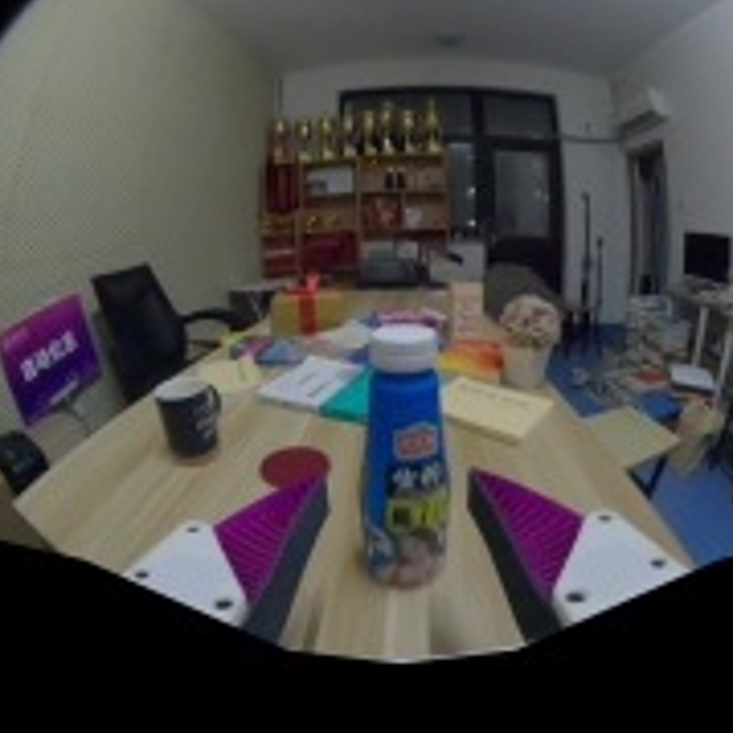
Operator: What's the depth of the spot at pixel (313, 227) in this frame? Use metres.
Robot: 3.175
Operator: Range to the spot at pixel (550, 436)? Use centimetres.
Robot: 46.3
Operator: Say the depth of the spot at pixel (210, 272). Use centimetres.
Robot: 252.5
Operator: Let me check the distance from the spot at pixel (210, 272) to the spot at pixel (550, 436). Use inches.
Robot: 105.0
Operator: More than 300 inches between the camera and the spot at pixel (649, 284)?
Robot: no
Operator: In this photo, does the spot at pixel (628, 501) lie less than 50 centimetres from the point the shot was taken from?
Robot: yes
